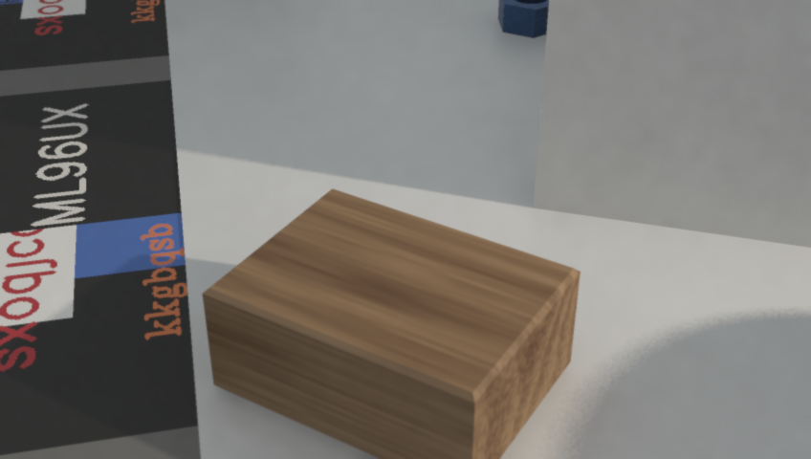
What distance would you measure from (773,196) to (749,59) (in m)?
0.04

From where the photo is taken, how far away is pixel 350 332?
20.4 cm

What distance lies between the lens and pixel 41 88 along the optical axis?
0.34 meters

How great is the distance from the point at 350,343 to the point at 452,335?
19mm

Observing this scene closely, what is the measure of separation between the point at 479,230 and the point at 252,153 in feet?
0.23

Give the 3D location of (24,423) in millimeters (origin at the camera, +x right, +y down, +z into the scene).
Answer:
(-75, 38, 222)

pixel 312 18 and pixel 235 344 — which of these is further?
pixel 312 18

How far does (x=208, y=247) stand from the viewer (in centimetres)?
27.1

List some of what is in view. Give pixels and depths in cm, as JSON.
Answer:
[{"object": "block", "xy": [392, 331], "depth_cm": 20.4}]

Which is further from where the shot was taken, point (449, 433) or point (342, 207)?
point (342, 207)

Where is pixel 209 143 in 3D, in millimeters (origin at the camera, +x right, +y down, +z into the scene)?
(-55, -24, 312)

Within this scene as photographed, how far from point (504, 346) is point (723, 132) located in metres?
0.09

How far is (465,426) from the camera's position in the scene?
19.4cm

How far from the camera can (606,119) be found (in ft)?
0.87

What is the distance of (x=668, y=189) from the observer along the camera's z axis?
0.27m

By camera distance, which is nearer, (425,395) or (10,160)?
(425,395)

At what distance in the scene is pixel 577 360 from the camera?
236 millimetres

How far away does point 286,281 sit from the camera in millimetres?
217
